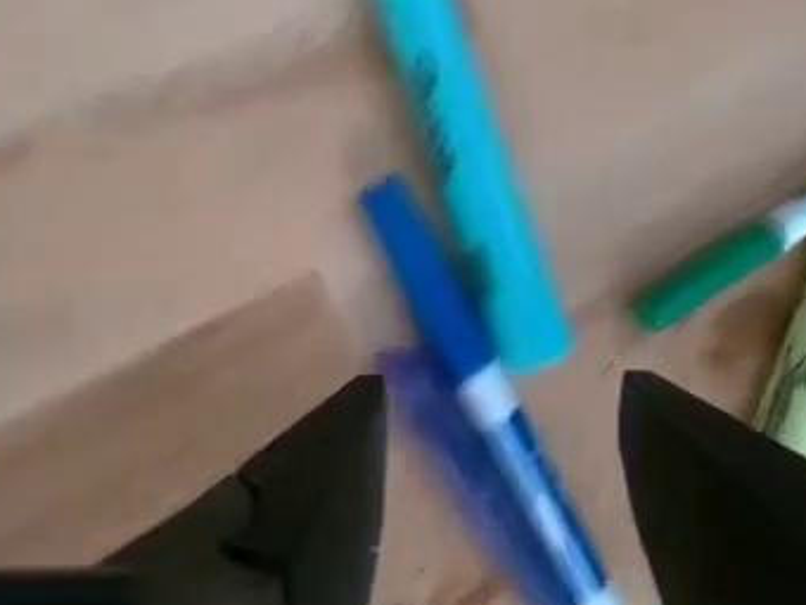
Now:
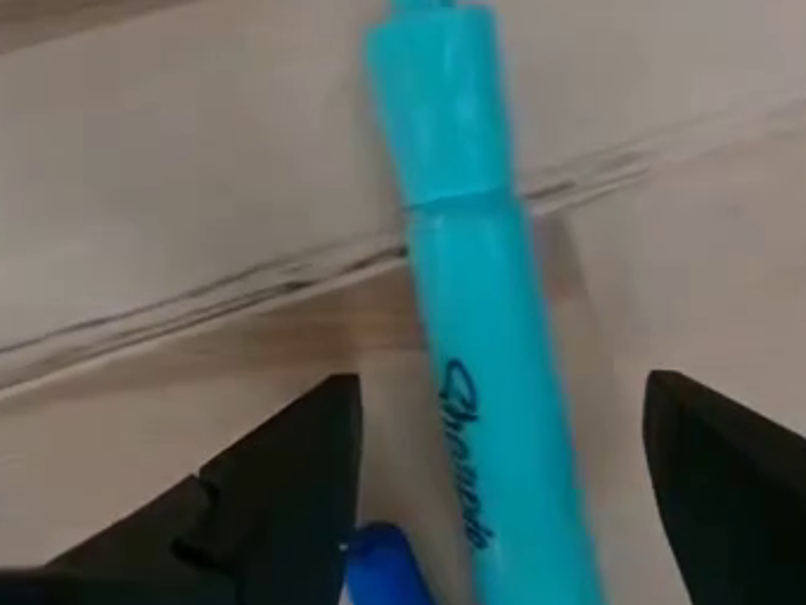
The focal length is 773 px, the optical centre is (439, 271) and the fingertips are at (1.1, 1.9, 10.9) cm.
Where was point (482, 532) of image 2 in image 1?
[449, 163]
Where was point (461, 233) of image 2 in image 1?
out of view
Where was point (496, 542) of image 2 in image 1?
[459, 165]
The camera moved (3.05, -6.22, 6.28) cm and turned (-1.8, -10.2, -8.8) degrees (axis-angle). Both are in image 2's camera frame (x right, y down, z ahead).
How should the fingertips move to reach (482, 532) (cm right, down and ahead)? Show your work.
Match in image 1: (449, 163)
Lens distortion: small
With the camera's turn undone = (449, 163) rotated by (1.8, 10.2, 8.8) degrees = (607, 149)
Parallax in y = 149 - 532 = -383 px
Pixels from centre = 149 - 271 = -122 px
Depth = (focal length · move down - pixels from centre · move ahead) / parallax = (773 · (-6.22) - (-122) · 6.28) / (-383) = (-4808.06 - (-766.16)) / (-383) = -4041.9 / (-383) = 10.6 cm
Right of the camera = (x - centre x) · depth / focal length = (482 - 439) · 10.6 / 773 = 0.6 cm
Down from the camera = (y - centre y) · depth / focal length = (532 - 271) · 10.6 / 773 = 3.6 cm
From the fingertips = (right, down, depth) - fingertips = (0.6, 3.6, 10.6) - (1.1, 1.9, 10.9) = (-0.5, 1.7, -0.3) cm
Is that point where the fingertips would close? maybe
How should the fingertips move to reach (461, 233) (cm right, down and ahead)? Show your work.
Match in image 1: out of view, so can't triangulate
Estimated depth ≈ 10.4 cm
Right of the camera = (x - centre x) · depth / focal length = (461 - 439) · 10.4 / 773 = 0.3 cm
Down from the camera = (y - centre y) · depth / focal length = (233 - 271) · 10.4 / 773 = -0.5 cm
From the fingertips = (right, down, depth) - fingertips = (0.3, -0.5, 10.4) - (1.1, 1.9, 10.9) = (-0.8, -2.4, -0.5) cm
Is that point where the fingertips would close? no
